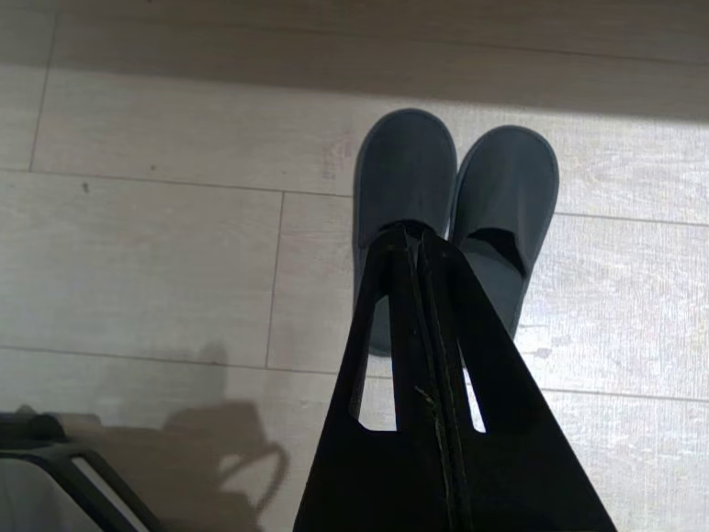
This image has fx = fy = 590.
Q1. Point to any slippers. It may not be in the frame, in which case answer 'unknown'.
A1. <504, 186>

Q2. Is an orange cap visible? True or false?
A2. False.

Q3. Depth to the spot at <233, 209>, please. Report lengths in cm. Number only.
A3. 66.8

